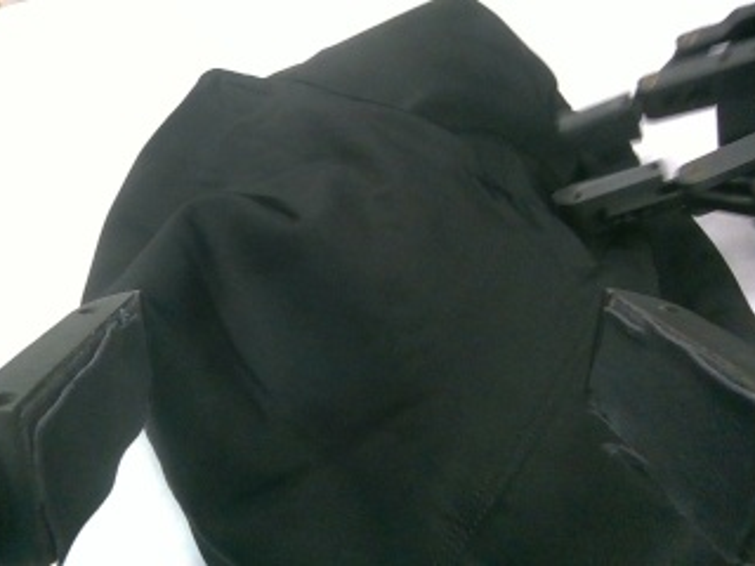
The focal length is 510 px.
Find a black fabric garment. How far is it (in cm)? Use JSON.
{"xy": [350, 255], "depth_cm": 18.0}
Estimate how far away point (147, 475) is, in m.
0.155
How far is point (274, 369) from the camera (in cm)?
16.1
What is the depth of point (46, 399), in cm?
6.4
